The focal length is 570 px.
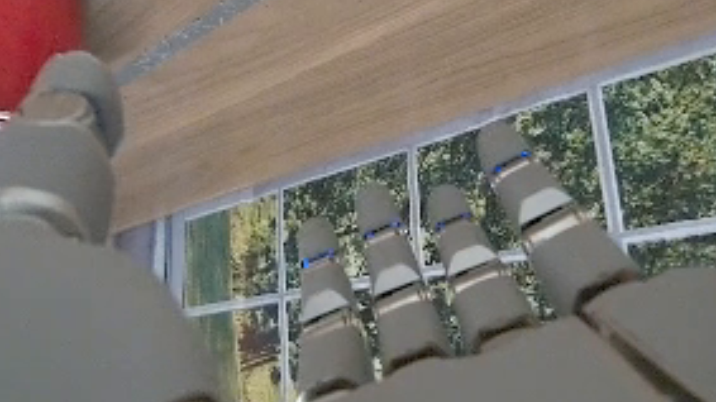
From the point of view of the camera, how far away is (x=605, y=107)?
521 millimetres

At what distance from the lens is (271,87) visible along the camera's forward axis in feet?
1.77

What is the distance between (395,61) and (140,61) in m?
0.22

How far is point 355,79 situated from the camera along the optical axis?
53.0 centimetres

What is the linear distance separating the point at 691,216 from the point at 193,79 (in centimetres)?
44.8

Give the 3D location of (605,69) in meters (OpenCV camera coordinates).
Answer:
(0.228, -0.110, 0.523)

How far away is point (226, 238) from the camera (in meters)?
0.80

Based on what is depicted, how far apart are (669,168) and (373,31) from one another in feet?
0.90

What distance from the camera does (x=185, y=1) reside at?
42.5 cm

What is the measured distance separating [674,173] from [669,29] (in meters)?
0.11

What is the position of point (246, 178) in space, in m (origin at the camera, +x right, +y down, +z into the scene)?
(-0.145, -0.026, 0.748)

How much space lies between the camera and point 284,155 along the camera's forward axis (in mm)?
683

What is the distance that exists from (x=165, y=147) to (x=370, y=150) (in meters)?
0.24

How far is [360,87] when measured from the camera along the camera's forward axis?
1.781ft

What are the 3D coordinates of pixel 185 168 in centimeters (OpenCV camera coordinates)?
(-21.5, -3.6, 71.4)

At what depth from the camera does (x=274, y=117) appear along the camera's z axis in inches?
23.29

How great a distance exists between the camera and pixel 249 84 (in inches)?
21.04
